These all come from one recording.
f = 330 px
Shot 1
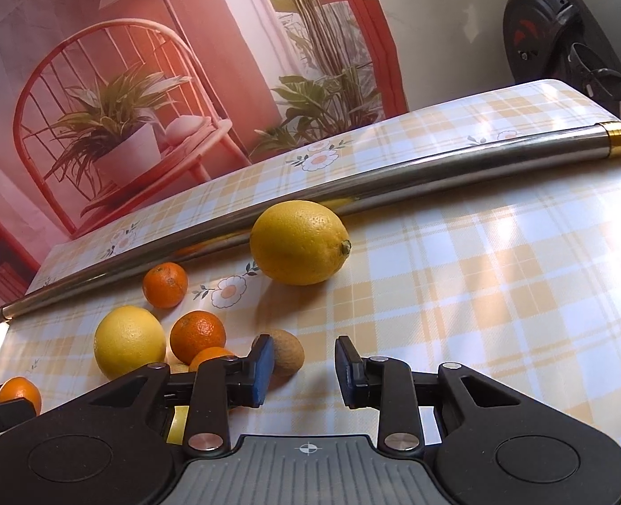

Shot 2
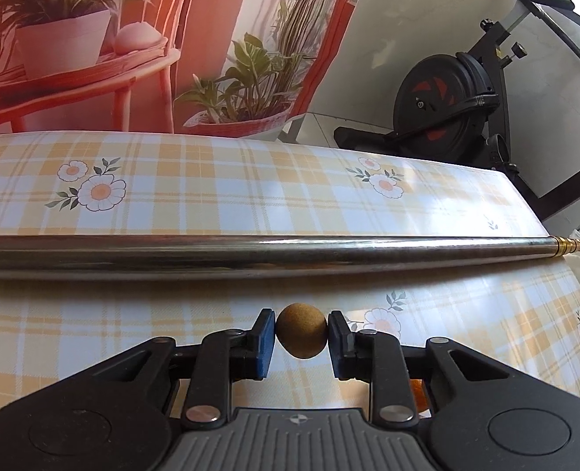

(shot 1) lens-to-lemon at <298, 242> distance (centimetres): 20.4
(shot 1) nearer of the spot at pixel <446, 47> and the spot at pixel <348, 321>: spot at pixel <348, 321>
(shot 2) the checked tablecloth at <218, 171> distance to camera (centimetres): 25.3
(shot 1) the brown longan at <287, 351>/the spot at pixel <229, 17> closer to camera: brown longan at <287, 351>
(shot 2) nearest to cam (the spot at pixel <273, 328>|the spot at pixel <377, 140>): spot at pixel <273, 328>
